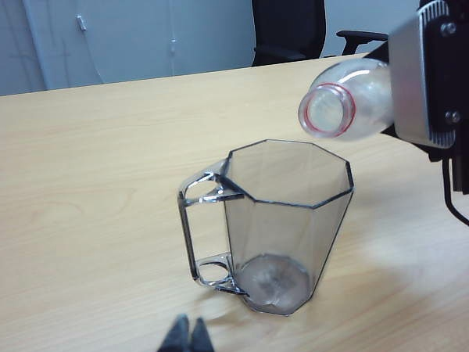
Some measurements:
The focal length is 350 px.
<question>What planar move lines the claw up with the bottle at 346,105, no forward motion?</question>
<answer>Move 8.1 centimetres right and 1.8 centimetres up.</answer>
<question>Give the horizontal offset in the image from the fingertips to the mug at 284,192.</question>
<answer>5.0 centimetres right, approximately.</answer>
<question>Suppose you drive the end effector forward by 40 centimetres. Would you still come up short of the bottle at 346,105?</question>
<answer>no</answer>
<question>How much reach is still needed along the approach axis to get level with the mug at 284,192?</question>
<answer>Still 15.9 centimetres.</answer>
